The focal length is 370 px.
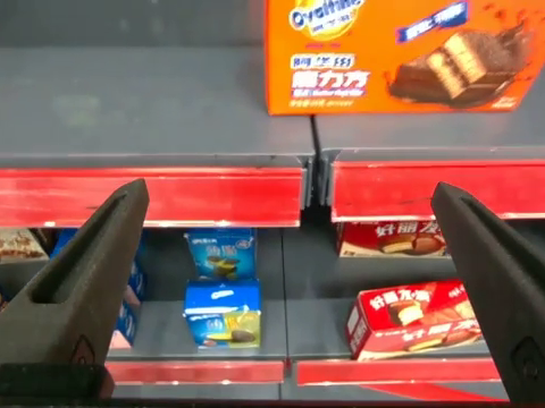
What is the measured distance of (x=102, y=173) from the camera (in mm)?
236

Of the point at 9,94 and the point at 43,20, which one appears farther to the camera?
the point at 43,20

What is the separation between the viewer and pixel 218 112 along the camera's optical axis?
26.9 cm

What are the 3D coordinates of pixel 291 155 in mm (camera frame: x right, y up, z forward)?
(12, 31, 241)

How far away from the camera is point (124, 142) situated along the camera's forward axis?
0.810ft

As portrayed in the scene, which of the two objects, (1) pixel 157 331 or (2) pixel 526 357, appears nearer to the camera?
(2) pixel 526 357

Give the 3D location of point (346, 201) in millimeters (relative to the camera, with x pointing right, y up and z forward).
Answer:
(49, 2, 249)

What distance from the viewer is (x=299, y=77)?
242mm

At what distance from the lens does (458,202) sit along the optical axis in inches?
4.30

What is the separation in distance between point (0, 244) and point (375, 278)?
63.0 cm

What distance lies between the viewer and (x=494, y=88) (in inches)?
9.96

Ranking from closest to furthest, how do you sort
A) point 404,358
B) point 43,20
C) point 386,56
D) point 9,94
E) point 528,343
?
point 528,343 → point 386,56 → point 9,94 → point 43,20 → point 404,358

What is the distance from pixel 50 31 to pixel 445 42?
0.344 meters

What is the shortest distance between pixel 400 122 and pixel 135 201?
20.7 cm

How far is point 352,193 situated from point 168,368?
17.90 inches

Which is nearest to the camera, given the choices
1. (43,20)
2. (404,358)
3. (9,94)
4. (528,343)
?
(528,343)

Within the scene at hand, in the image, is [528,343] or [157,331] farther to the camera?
[157,331]

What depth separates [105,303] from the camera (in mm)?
87

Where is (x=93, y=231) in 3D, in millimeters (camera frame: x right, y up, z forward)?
(-46, -7, 94)

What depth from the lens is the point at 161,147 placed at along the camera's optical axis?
0.800ft

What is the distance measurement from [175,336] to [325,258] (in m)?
0.281

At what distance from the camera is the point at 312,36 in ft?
0.725

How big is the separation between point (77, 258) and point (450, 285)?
0.524 meters
